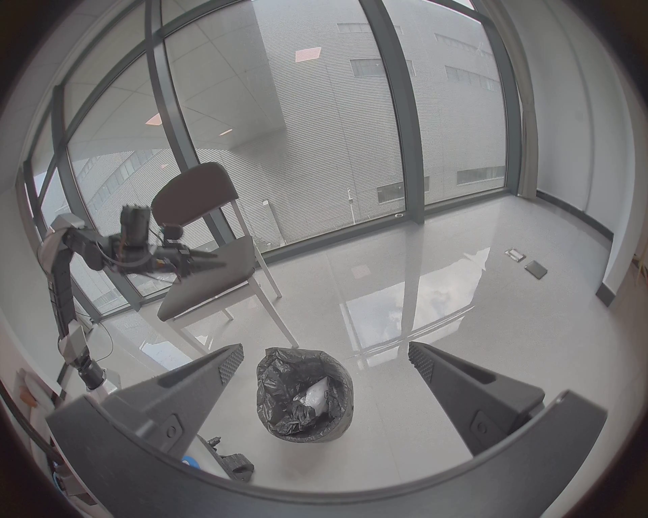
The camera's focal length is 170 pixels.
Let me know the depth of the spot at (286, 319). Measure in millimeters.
871 millimeters
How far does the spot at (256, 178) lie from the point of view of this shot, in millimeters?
1083 millimeters
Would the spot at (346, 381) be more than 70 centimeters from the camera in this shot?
No
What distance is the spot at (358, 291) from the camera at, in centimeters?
90.4 centimeters
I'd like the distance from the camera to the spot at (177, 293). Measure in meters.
0.486 meters
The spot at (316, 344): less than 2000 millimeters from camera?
Yes
